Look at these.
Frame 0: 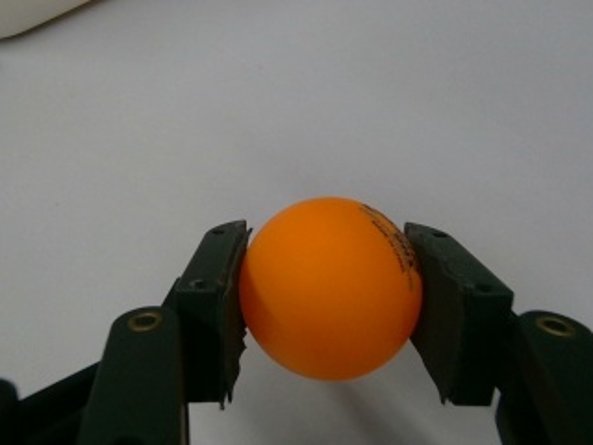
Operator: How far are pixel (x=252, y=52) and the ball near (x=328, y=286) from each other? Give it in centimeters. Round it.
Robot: 19 centimetres
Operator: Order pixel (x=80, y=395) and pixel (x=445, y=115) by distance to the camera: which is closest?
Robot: Pixel (x=80, y=395)
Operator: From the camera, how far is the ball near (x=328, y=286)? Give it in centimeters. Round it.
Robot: 7 centimetres
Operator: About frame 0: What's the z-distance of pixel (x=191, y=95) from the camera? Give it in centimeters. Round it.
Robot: 21 centimetres
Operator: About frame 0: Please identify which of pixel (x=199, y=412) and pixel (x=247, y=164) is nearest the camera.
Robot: Pixel (x=199, y=412)
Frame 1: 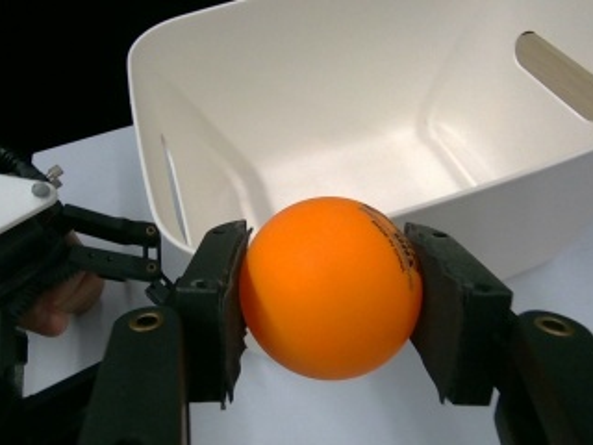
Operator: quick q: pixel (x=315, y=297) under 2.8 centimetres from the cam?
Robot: No
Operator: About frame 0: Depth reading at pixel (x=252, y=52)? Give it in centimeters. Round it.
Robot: 23 centimetres
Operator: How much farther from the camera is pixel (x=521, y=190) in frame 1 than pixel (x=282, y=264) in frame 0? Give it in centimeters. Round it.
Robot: 9 centimetres
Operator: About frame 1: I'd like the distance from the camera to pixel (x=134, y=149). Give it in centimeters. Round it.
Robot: 39 centimetres
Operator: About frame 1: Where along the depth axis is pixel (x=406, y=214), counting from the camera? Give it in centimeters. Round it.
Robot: 15 centimetres
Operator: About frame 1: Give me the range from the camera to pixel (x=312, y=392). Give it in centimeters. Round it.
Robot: 26 centimetres
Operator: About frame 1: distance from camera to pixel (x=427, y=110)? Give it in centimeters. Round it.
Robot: 36 centimetres
